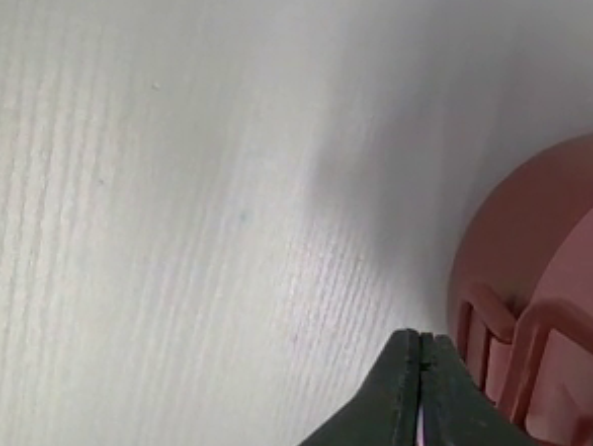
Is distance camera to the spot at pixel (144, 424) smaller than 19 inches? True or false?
true
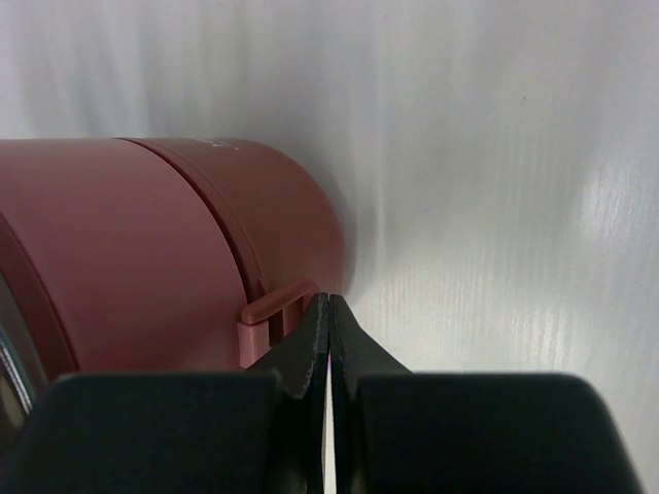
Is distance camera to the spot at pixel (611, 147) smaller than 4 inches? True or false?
false
